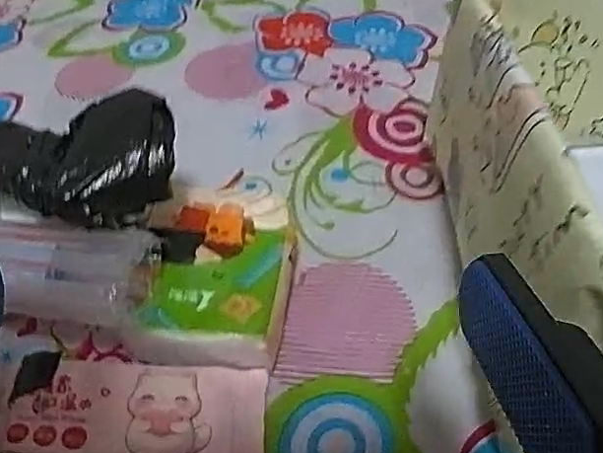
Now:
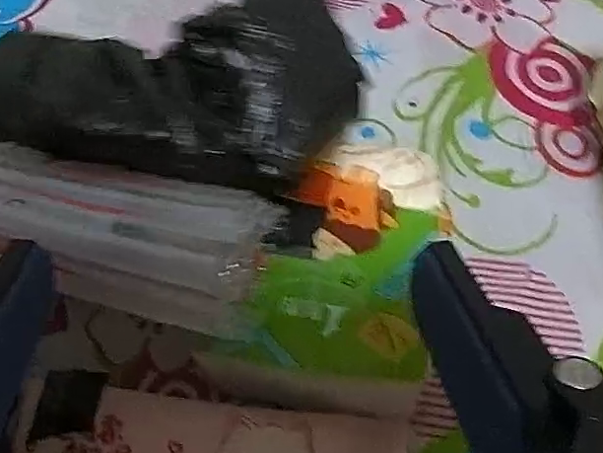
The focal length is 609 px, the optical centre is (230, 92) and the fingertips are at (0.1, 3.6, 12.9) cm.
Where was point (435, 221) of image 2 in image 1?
[284, 235]
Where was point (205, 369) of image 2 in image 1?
[129, 347]
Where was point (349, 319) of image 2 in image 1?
[215, 299]
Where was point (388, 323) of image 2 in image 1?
[242, 299]
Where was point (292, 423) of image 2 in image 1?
[183, 373]
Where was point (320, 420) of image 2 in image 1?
[203, 370]
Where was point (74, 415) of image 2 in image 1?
[41, 378]
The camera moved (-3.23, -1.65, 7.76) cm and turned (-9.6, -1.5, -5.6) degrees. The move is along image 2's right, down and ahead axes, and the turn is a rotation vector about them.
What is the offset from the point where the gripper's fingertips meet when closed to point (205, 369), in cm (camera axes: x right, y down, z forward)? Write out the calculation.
Match in image 1: (129, 347)
Lens distortion: large, but it has little effect on this depth
Without the rotation = (129, 347) rotated by (9.6, 1.5, 5.6) degrees = (132, 224)
Shift in y = 224 - 369 = -145 px
Pixels from centre = 224 - 92 = 132 px
Depth = (focal length * move down - pixels from centre * move ahead) / shift = (609 * (-1.65) - 132 * 7.76) / (-145) = (-1004.85 - 1024.32) / (-145) = -2029.17 / (-145) = 14.0 cm
Right of the camera ~ -0.6 cm
Down from the camera ~ 6.8 cm
From the fingertips = (right, down, depth) - fingertips = (-0.6, 6.8, 14.0) - (0.1, 3.6, 12.9) = (-0.7, 3.2, 1.1) cm
Between the fingers? no
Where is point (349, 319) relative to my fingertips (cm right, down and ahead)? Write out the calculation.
Match in image 1: (215, 299)
Lens distortion: large, but it has little effect on this depth
Without the rotation = (215, 299) rotated by (9.6, 1.5, 5.6) degrees = (217, 189)
Shift in x = 217 - 349 = -132 px
Pixels from centre = 217 - 230 = -13 px
Depth = (focal length * move right - pixels from centre * move ahead) / shift = (609 * (-3.23) - (-13) * 7.76) / (-132) = (-1967.07 - (-100.88)) / (-132) = -1866.19 / (-132) = 14.1 cm
Right of the camera ~ 3.0 cm
Down from the camera ~ 5.6 cm
From the fingertips = (right, down, depth) - fingertips = (3.0, 5.6, 14.1) - (0.1, 3.6, 12.9) = (2.9, 2.0, 1.2) cm
Between the fingers? no
